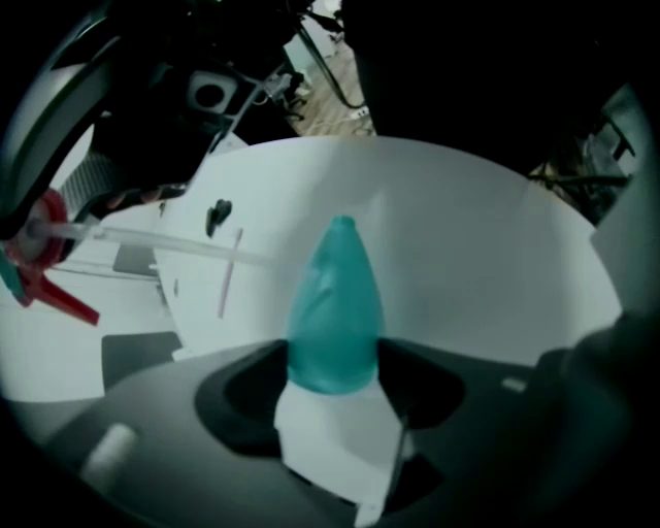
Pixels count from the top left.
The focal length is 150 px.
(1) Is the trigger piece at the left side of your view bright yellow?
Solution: No, the trigger piece at the left is red.
(2) Which one's nearer, the spot at (248, 266) or the bottle at (334, 309)?
Solution: The bottle at (334, 309).
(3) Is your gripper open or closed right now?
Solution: Closed around an object
(4) What distance separates the spot at (274, 391) from the spot at (248, 266)?
Solution: 208 millimetres.
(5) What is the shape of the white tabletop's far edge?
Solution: Curved, like an arc
(6) The thin white stick at (228, 273) is how far from the camera?
Solution: 254 millimetres.
